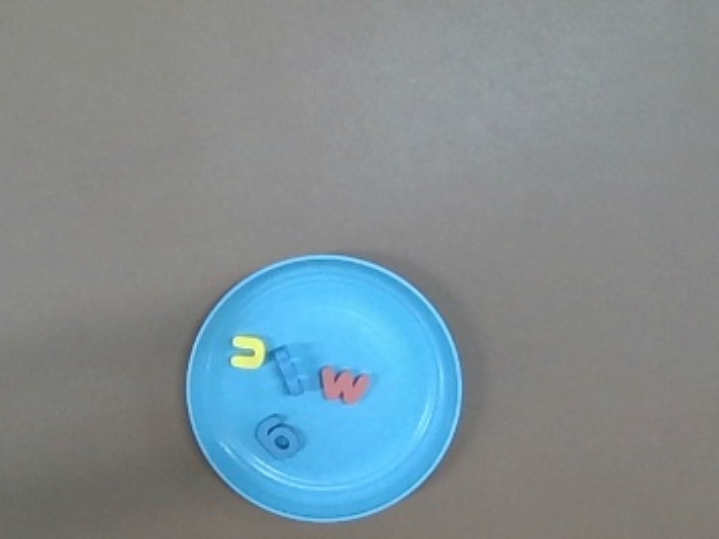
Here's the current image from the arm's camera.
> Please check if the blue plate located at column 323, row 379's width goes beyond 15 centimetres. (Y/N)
Y.
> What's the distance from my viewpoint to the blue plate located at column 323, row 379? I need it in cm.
Maybe 58.1 centimetres.
